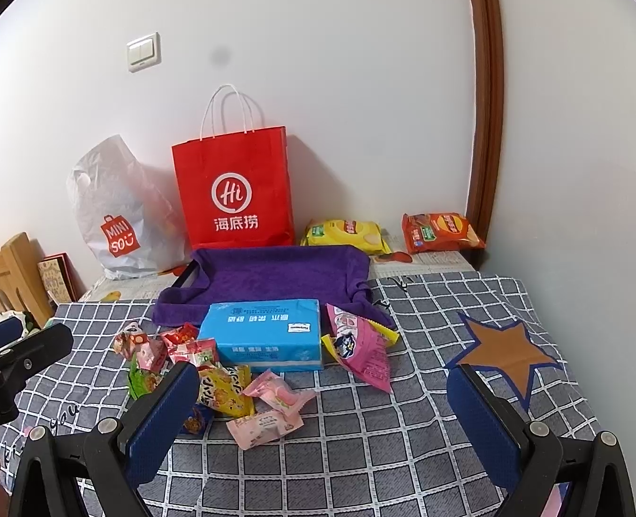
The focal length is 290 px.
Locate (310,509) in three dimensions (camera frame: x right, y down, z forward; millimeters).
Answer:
(-8, 226, 192)

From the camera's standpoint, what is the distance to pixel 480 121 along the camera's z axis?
57.2 cm

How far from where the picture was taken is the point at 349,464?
23.1 cm

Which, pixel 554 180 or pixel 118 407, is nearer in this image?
pixel 118 407

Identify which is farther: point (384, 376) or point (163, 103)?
point (163, 103)

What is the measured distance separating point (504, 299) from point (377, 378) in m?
0.327

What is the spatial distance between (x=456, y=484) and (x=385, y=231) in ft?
1.999

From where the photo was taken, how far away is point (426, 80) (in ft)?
1.801

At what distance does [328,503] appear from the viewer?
197 millimetres

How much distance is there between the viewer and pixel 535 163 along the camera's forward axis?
17.81 inches

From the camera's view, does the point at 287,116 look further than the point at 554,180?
Yes

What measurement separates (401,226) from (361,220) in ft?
0.354

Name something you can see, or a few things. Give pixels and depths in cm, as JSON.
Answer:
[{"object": "larger pink bag", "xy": [361, 347], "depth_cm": 31.3}]

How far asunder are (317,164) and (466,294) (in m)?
0.425

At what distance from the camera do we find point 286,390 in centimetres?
28.9

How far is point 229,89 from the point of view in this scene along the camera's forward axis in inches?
21.52

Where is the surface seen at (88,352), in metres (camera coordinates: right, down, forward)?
(-0.398, 0.151, 0.367)

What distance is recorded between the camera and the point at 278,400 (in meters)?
0.282
